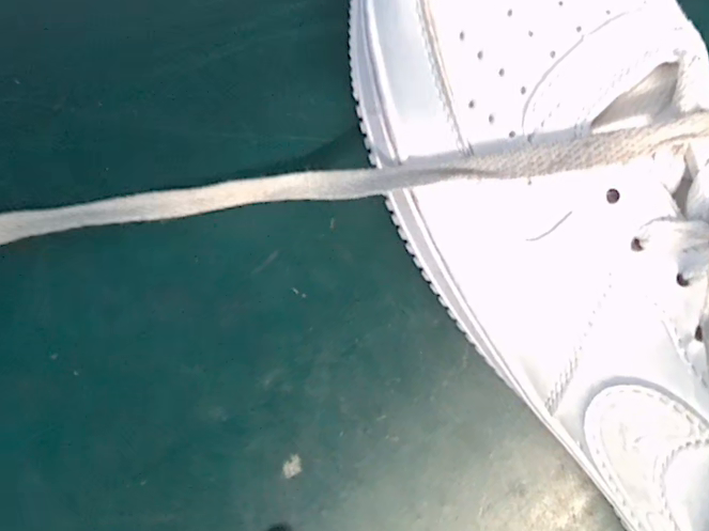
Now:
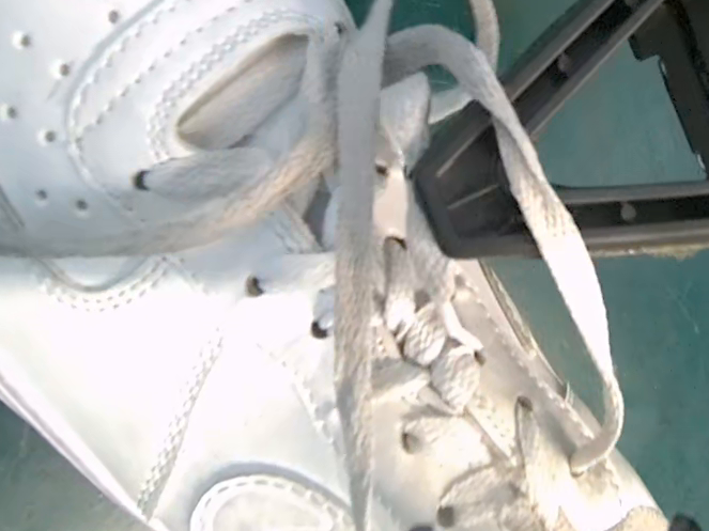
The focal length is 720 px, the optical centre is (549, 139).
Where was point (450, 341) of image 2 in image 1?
out of view
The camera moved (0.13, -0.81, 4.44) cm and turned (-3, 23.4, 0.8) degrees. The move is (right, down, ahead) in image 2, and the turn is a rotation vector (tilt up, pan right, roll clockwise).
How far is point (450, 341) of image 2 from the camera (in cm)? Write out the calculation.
Match in image 1: out of view, so can't triangulate
Depth by eye ≈ 13.3 cm
